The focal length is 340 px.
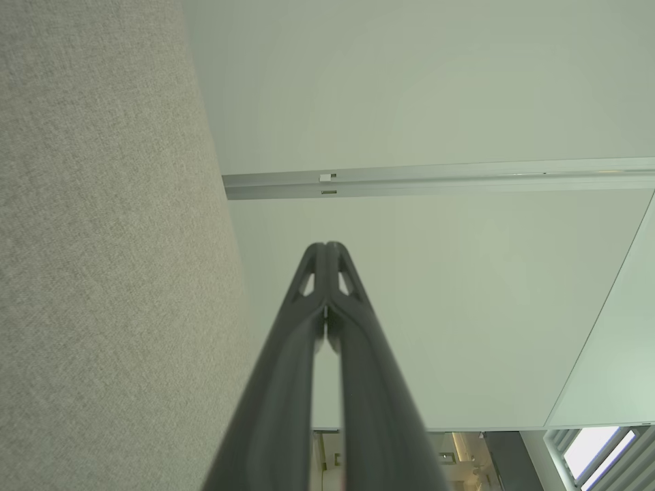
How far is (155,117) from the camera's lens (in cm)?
24.2

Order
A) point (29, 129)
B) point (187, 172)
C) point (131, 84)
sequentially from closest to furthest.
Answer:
1. point (29, 129)
2. point (131, 84)
3. point (187, 172)

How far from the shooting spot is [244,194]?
719mm

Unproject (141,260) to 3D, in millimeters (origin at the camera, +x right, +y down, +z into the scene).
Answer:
(-126, 10, 220)

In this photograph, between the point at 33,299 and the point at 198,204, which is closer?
the point at 33,299

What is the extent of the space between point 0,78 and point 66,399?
0.492ft

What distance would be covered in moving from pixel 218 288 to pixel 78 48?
246mm

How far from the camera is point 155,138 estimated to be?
241mm

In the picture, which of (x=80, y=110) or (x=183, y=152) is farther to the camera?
(x=183, y=152)

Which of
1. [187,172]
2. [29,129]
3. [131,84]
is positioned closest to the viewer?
[29,129]

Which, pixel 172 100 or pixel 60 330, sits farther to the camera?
pixel 172 100

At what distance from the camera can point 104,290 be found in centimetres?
18.6

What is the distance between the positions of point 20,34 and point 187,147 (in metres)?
0.163

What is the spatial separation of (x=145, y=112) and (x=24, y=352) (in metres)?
0.169

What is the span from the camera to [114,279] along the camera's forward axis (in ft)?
0.635

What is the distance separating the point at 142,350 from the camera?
21.9 cm

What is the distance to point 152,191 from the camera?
0.772 feet

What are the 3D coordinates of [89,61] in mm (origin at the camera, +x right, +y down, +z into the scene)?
(-133, -103, 174)

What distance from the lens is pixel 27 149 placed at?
0.452ft

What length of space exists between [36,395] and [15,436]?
0.017m

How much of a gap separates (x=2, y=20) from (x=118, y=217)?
0.354 ft

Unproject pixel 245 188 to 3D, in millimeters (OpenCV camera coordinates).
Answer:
(-177, -124, 716)

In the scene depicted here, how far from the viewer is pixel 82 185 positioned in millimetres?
170
